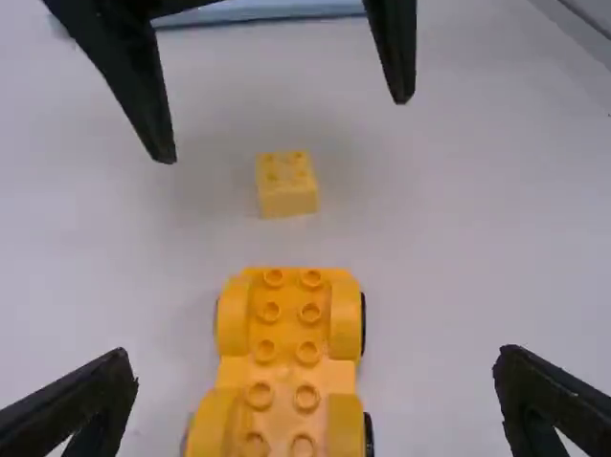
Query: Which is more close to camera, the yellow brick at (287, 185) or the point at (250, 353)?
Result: The point at (250, 353).
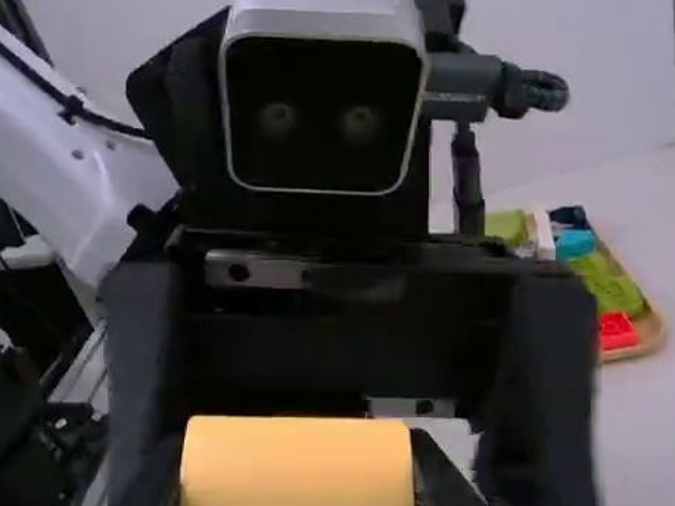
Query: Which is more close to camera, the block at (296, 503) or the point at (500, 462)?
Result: The block at (296, 503).
